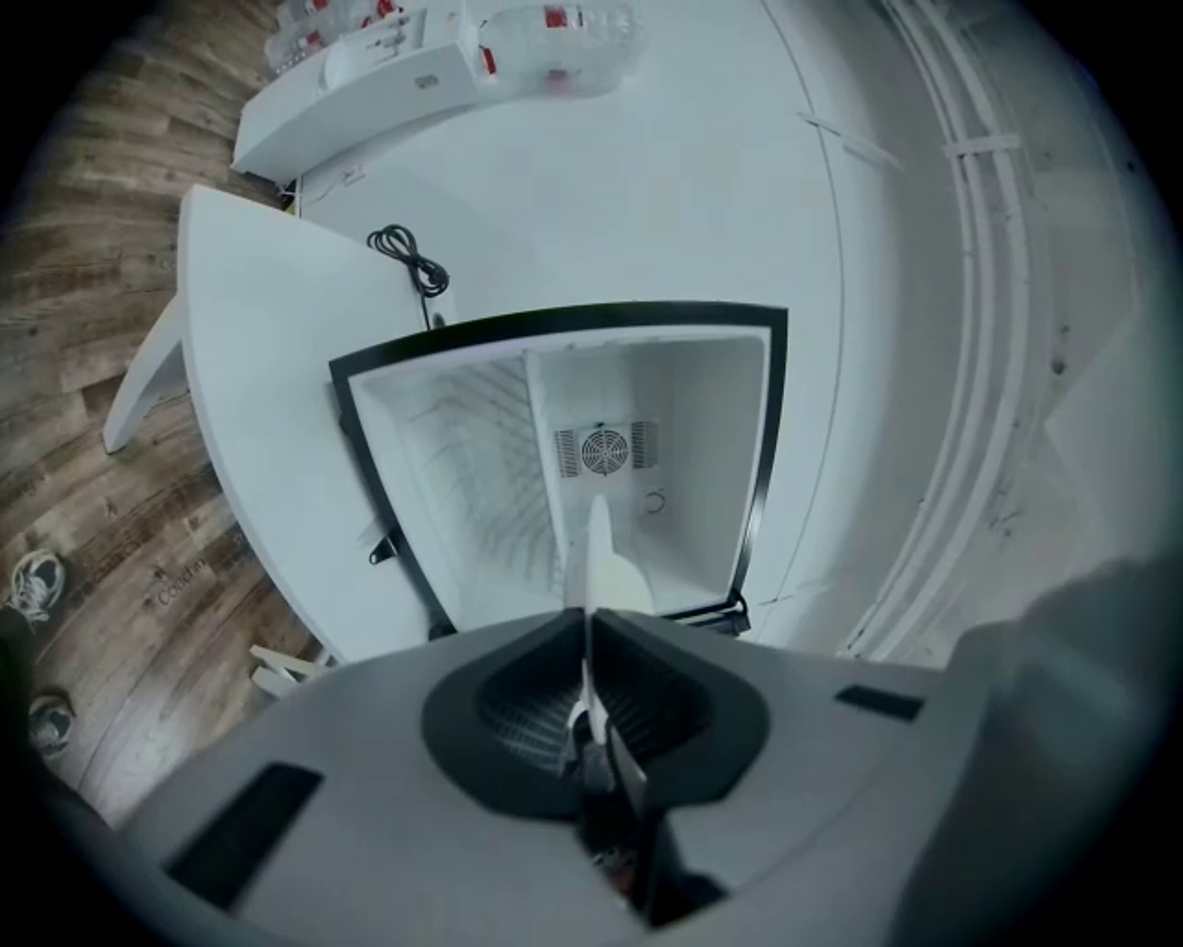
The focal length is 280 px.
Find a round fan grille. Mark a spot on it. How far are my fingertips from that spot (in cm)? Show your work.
Where the fingertips would meet: pixel (608, 600), depth ≈ 11.0 cm
Round fan grille: pixel (605, 452), depth ≈ 47.2 cm
Forward = object depth - fingertip depth = 47.2 - 11.0 = 36.2 cm
Right of the fingertips ≈ 1.9 cm
Down from the fingertips ≈ -8.7 cm
Distance = √(forward² + right² + down²) = √(36.2² + 1.9² + (-8.7)²) = 37.3 cm
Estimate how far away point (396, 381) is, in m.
0.272
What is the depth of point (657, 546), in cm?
49.3
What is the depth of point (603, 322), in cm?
21.6
